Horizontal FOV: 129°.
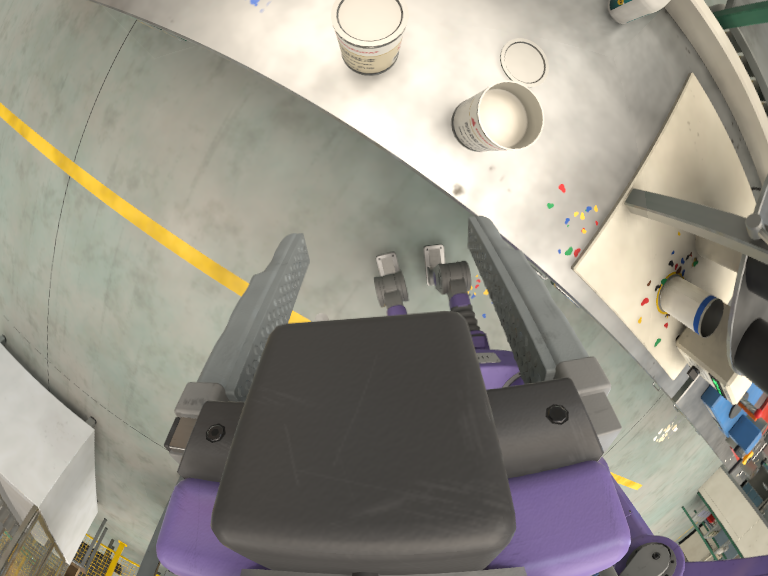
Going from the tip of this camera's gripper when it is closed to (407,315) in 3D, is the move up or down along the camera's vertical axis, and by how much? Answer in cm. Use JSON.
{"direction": "down", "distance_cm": 2.8}

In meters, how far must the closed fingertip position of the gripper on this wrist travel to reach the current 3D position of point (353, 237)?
1.249

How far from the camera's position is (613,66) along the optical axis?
0.419m

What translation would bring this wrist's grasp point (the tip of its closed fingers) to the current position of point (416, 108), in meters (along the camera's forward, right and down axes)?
(0.289, 0.047, -0.242)

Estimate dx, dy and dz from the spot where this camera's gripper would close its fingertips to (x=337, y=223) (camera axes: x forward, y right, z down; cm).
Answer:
(120.4, -19.2, -24.1)

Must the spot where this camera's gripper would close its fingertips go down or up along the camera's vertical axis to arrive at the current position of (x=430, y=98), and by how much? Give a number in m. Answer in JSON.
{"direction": "up", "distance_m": 0.258}

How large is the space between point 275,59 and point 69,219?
5.824 ft

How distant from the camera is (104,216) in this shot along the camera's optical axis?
4.219ft

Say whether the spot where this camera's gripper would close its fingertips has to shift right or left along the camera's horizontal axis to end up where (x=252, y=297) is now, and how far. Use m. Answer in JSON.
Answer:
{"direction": "left", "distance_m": 0.049}

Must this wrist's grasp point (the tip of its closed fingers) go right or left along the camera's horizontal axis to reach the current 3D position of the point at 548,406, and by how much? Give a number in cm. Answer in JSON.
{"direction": "right", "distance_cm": 3.0}

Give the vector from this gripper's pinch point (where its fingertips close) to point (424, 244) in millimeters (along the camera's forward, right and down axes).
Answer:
(1250, 169, -159)

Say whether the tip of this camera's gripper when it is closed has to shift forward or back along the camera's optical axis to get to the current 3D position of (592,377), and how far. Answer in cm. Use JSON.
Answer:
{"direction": "back", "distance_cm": 9.7}

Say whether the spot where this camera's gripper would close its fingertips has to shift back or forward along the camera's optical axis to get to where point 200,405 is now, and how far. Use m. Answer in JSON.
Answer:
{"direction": "back", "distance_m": 0.092}

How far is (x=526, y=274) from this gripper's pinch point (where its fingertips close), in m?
0.076

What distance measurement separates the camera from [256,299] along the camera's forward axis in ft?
0.382

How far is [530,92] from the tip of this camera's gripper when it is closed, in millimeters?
315

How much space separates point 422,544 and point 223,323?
66.69 inches

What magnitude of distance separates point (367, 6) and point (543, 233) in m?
0.439

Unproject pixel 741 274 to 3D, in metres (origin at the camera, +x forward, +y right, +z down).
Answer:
(0.299, 0.523, -0.020)

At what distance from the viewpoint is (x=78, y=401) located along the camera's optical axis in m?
1.728
